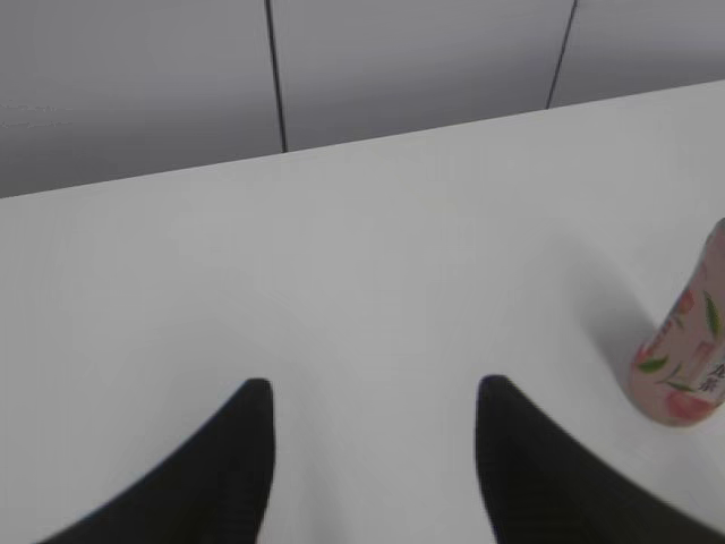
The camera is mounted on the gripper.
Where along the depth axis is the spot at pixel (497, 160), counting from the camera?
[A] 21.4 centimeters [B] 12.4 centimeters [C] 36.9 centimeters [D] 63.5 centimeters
[D]

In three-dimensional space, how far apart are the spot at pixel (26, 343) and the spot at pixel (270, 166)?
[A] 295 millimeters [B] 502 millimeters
[A]

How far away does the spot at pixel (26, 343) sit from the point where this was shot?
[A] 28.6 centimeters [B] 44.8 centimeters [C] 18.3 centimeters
[B]

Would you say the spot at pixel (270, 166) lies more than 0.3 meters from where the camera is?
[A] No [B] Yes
[B]

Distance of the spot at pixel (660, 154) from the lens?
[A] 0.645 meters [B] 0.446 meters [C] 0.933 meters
[A]

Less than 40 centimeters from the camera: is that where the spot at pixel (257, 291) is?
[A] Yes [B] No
[B]

